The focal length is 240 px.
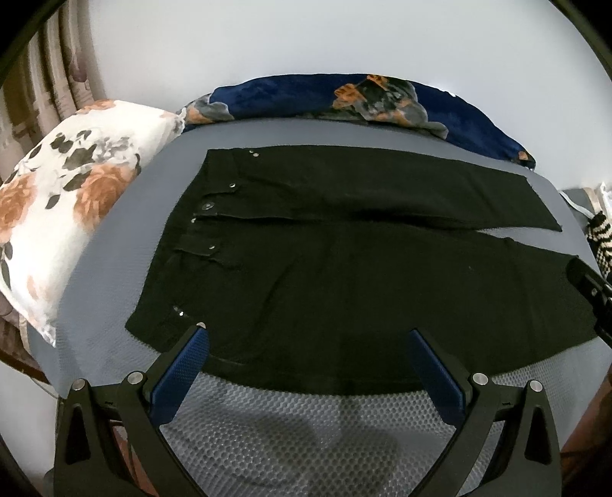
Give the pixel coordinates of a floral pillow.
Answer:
(64, 206)

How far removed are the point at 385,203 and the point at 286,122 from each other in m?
0.35

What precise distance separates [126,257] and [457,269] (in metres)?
0.45

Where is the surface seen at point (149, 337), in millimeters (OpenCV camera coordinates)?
(-164, 83, 197)

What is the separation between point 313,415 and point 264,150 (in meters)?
0.41

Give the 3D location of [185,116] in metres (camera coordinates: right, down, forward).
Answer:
(-0.328, -0.385, 0.492)

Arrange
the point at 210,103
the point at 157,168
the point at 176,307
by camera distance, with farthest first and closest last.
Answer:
the point at 210,103 > the point at 157,168 > the point at 176,307

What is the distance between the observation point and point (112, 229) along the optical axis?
0.30 m

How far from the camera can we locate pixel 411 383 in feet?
0.58

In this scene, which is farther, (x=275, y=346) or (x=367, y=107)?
(x=367, y=107)

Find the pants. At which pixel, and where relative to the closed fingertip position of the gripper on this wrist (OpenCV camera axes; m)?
(343, 275), offset (0.039, -0.016, 0.112)

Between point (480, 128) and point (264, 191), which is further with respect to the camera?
point (480, 128)

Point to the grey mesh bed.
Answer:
[290,432]

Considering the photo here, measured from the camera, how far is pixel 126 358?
18.7 cm

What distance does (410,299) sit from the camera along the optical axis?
227 millimetres

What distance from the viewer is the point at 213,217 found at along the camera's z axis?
28.8cm

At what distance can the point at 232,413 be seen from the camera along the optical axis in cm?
16.5

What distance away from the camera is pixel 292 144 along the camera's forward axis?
419 millimetres

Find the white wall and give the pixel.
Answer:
(306, 34)

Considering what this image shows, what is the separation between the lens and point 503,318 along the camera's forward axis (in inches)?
8.00

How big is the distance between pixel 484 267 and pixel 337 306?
0.687 ft

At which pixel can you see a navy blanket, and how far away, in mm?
(343, 97), 434 mm
